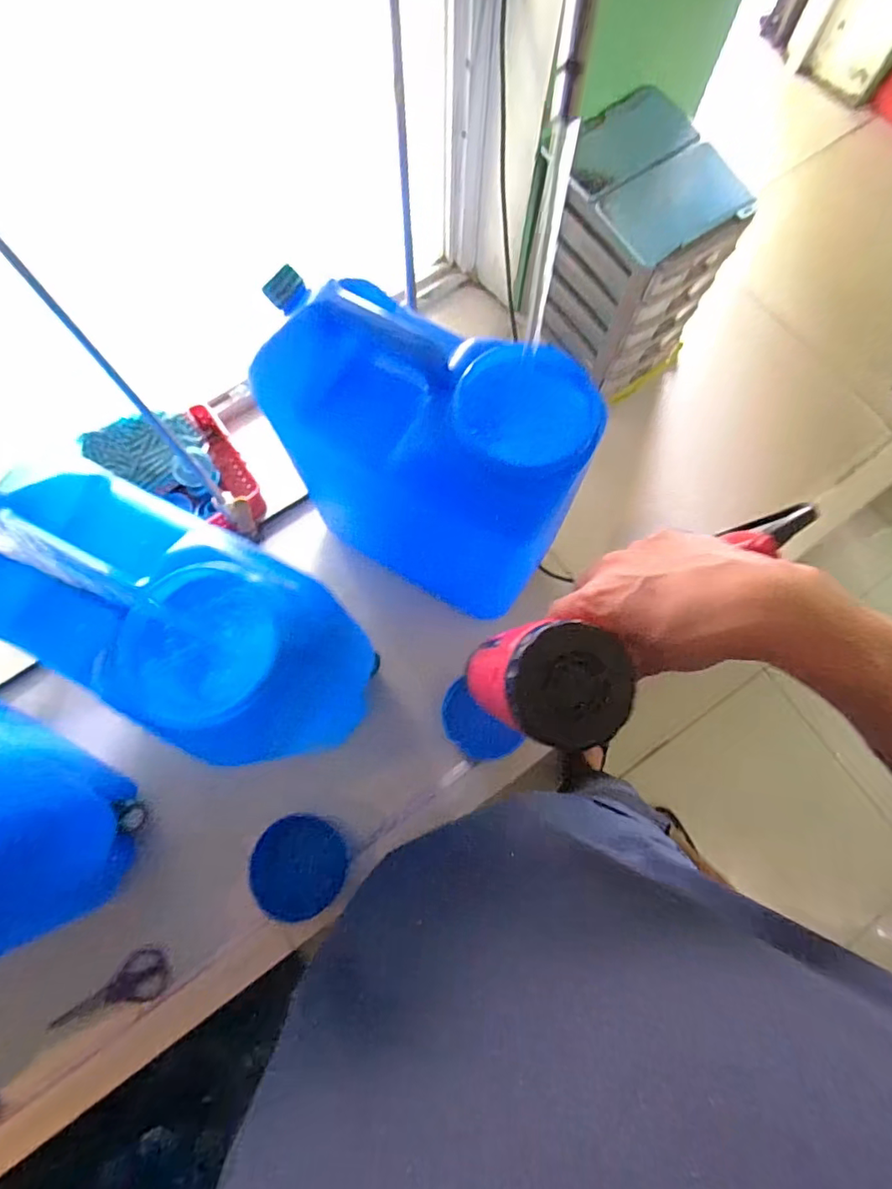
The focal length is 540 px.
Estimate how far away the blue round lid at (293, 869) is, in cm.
68.9
